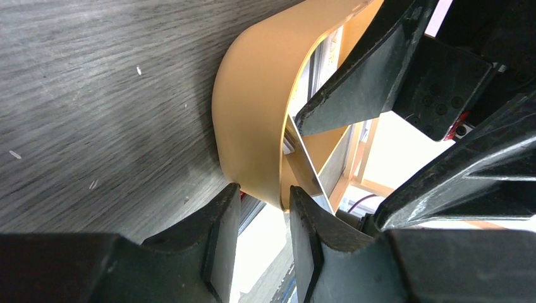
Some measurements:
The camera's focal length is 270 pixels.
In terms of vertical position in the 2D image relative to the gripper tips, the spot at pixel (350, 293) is further down.
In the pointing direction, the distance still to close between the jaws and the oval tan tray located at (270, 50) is 2.5 centimeters.
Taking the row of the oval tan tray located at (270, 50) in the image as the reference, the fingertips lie below it.
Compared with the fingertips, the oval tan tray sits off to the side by 0.4 centimeters to the right.
